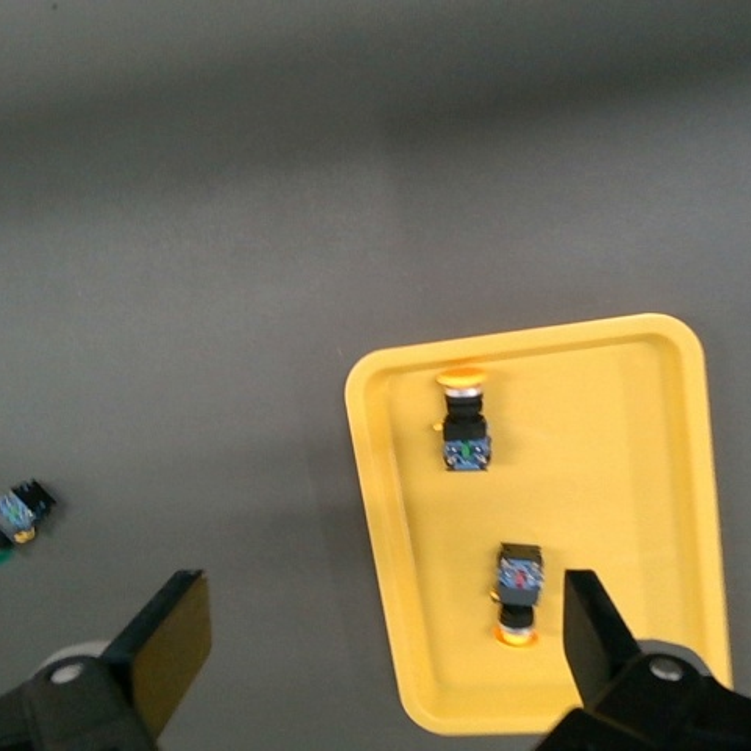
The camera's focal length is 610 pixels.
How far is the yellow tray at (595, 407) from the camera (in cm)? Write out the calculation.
Physical span ≈ 26.5 cm
Edges: (374, 552), (715, 506)
Span in the image = √((715 − 374)² + (552 − 506)²) = 344 px
Depth = focal length × physical span / span in the image = 610 × 26.5 / 344 = 47.0 cm
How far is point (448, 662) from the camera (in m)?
0.53
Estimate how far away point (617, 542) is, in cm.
49.0
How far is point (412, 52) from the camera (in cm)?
45.2
